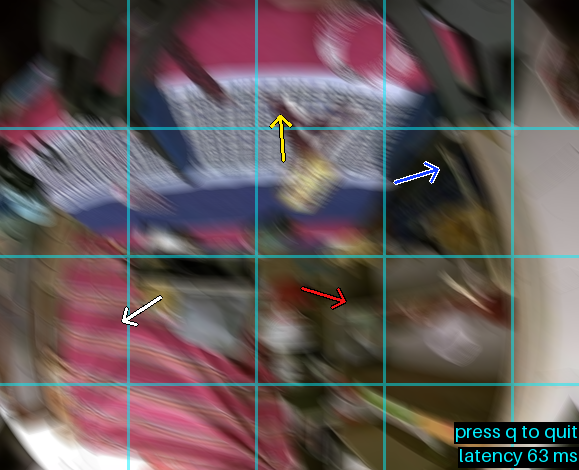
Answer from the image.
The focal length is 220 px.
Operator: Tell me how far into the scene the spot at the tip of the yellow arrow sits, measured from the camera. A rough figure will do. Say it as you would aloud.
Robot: Twenty-two centimetres
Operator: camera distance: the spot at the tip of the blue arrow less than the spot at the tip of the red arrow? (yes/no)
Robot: Yes
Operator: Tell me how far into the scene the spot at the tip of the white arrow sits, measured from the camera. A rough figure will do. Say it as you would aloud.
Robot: One hundred twenty-three centimetres
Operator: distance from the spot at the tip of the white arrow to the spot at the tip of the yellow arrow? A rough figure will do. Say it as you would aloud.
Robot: One hundred seventy-five centimetres
